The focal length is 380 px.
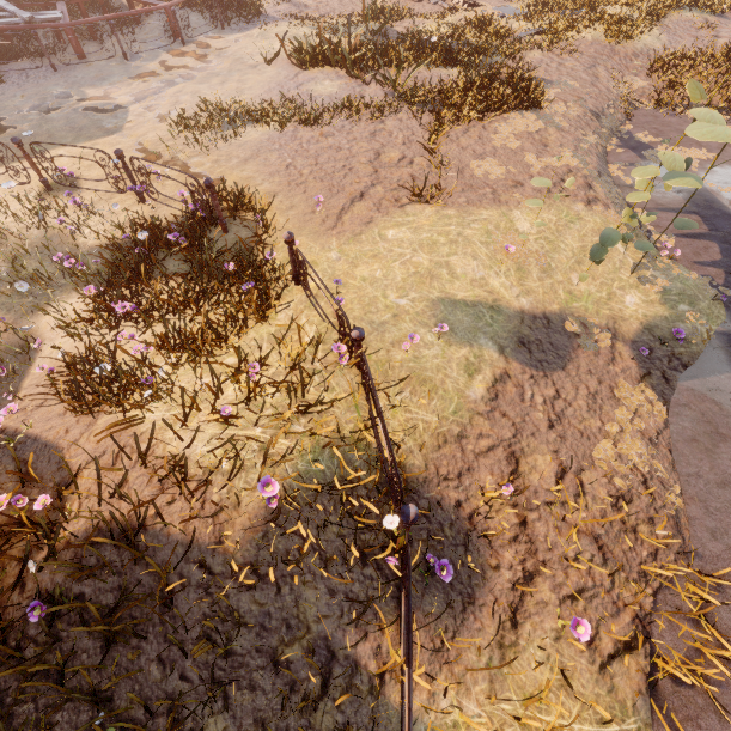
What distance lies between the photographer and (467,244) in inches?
259

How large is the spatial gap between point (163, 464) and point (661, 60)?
1703 centimetres

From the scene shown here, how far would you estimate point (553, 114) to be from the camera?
9593 millimetres

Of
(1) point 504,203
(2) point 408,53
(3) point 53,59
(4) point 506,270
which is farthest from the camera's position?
(3) point 53,59

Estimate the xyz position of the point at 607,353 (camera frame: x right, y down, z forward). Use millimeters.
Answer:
(3611, -175, 5652)

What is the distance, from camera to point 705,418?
5.16 m

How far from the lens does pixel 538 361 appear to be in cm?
548

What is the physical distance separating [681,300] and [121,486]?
8.25 meters

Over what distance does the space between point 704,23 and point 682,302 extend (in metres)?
15.2

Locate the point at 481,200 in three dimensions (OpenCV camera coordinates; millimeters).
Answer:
(2250, -3180, 7365)

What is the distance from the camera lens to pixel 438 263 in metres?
6.24

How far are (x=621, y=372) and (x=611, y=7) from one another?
16.5 metres

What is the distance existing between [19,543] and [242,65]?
13.4 m

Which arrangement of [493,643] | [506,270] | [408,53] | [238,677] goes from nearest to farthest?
1. [238,677]
2. [493,643]
3. [506,270]
4. [408,53]

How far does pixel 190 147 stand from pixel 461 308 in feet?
23.9

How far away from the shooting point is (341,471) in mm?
4022

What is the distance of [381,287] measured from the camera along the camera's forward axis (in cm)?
591

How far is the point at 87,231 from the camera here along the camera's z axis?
22.7 ft

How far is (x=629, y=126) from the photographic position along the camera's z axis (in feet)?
33.9

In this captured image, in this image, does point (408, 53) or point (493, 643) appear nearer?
point (493, 643)

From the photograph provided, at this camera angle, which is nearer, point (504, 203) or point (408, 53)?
point (504, 203)

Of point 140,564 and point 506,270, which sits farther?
point 506,270

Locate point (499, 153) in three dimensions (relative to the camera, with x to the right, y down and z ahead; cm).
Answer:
(298, -468, 846)
